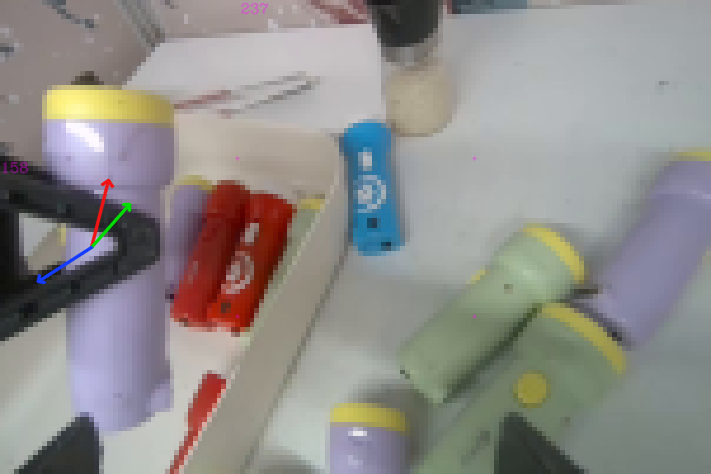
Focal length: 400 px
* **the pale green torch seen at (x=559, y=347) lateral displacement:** right 0.134 m
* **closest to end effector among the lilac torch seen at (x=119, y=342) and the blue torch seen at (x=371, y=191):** the lilac torch
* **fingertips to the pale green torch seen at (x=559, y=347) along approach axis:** 0.094 m
